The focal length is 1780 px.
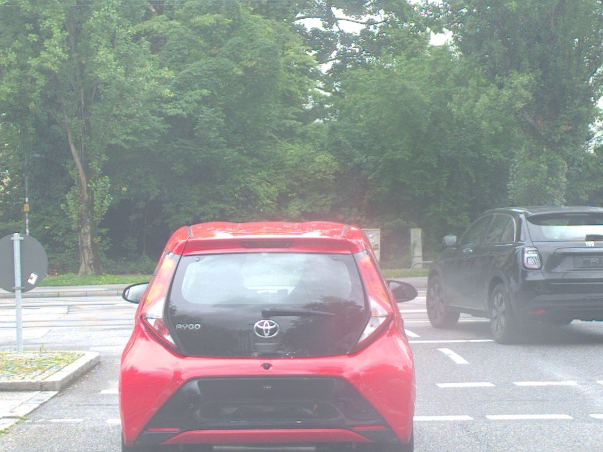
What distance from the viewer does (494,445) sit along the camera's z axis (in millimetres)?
11637

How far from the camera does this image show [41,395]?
14848 mm

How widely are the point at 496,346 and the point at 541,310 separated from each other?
781 millimetres

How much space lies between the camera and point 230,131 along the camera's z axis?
48.0 m

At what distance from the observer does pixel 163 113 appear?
47.6m

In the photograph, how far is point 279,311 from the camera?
33.1 feet

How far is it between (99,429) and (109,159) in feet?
103

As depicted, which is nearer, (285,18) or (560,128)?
(560,128)

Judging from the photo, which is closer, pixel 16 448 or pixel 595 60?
pixel 16 448

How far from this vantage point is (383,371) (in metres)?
9.17

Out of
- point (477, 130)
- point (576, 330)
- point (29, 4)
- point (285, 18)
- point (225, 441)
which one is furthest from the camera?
point (285, 18)

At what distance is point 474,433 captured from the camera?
40.4ft

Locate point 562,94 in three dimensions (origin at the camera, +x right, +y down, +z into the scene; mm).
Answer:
(6320, -3177, 43055)

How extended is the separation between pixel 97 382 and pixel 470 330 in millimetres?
6907

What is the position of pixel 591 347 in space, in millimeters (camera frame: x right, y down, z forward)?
(3161, 1312, 19307)

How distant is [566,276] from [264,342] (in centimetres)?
1021

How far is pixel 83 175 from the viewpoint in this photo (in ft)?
162

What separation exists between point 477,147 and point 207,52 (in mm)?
8333

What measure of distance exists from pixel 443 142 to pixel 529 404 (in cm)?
3588

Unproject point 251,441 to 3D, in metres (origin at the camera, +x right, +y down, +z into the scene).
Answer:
(-0.26, 1.10, 9.07)

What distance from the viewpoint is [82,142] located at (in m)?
49.1

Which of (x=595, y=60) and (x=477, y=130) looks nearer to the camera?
(x=595, y=60)

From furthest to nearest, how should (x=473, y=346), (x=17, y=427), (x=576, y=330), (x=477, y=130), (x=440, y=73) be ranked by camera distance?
1. (x=440, y=73)
2. (x=477, y=130)
3. (x=576, y=330)
4. (x=473, y=346)
5. (x=17, y=427)
